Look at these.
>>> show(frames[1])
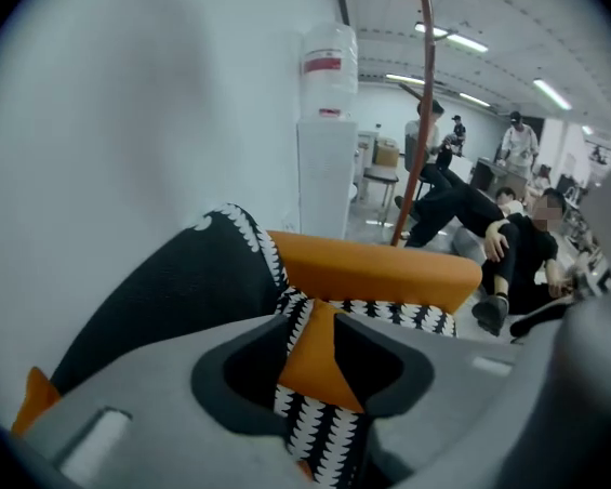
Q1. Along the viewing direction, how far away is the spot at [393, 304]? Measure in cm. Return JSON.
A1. {"result_cm": 39}

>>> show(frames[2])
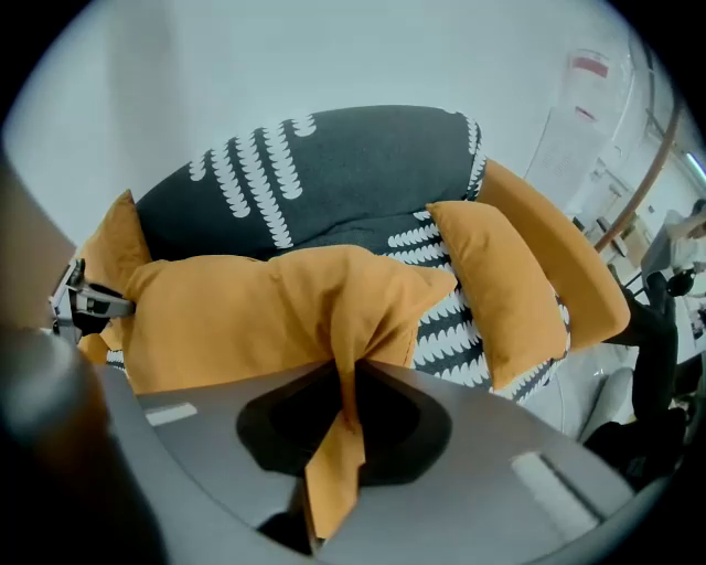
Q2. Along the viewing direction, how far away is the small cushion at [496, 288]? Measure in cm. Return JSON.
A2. {"result_cm": 21}

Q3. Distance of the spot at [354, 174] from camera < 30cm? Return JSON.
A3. {"result": false}

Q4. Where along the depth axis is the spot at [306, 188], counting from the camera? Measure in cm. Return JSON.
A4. {"result_cm": 35}

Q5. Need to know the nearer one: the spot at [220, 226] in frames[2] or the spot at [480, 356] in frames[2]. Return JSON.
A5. {"result": "spot at [480, 356] in frames[2]"}

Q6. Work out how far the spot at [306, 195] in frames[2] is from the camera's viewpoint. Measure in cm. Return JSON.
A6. {"result_cm": 36}

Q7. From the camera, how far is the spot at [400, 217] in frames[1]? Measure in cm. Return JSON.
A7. {"result_cm": 57}

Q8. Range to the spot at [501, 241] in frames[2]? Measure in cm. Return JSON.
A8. {"result_cm": 22}

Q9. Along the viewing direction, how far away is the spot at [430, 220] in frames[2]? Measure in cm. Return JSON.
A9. {"result_cm": 41}

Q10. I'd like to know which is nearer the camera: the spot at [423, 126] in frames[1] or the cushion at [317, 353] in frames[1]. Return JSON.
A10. {"result": "cushion at [317, 353] in frames[1]"}

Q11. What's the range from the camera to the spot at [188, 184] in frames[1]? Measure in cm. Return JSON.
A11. {"result_cm": 25}

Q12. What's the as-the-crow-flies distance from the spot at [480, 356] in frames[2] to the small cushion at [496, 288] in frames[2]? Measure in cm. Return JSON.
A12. {"result_cm": 12}

